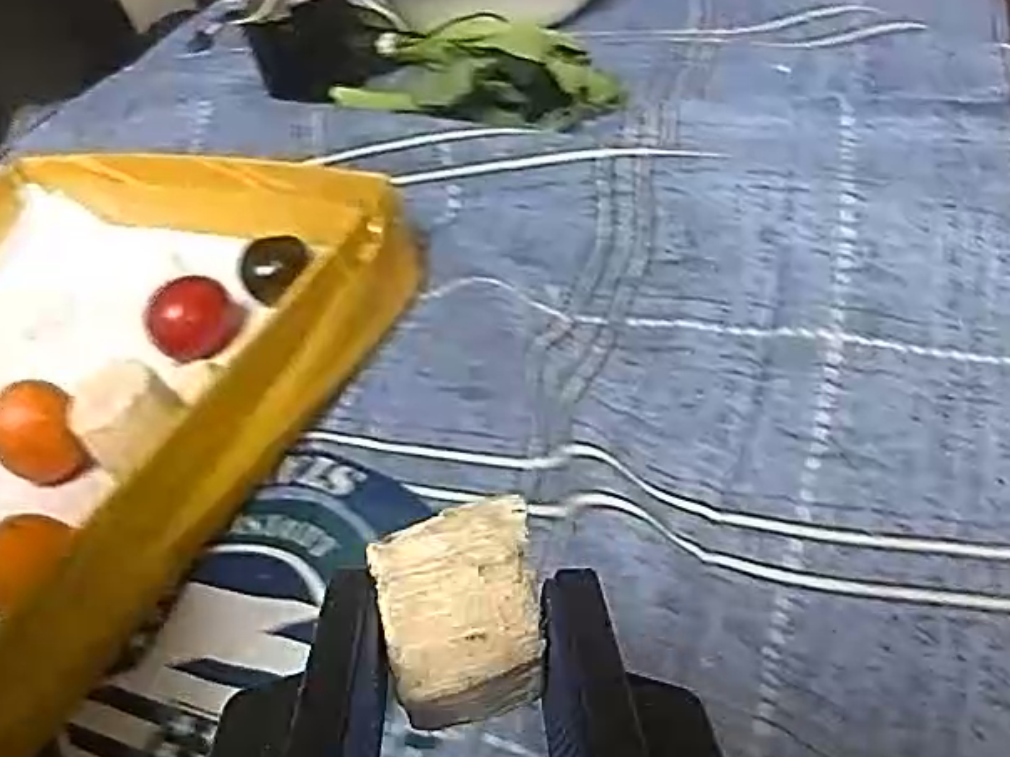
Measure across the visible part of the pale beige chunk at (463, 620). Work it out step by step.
True span ≈ 2.5 cm
Edge pixels: (442, 512), (484, 720)
Span in pixels = √((484 − 442)² + (720 − 512)²) = 212 px
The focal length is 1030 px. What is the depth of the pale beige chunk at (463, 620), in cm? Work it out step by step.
Depth = focal length × true span ÷ span in pixels = 1030 × 2.5 ÷ 212 = 12.1 cm
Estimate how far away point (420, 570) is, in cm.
11.3
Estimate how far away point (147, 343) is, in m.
0.37
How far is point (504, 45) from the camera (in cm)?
42.2
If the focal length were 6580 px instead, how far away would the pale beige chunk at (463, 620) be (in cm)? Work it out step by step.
Depth = focal length × true span ÷ span in pixels = 6580 × 2.5 ÷ 212 = 77.6 cm
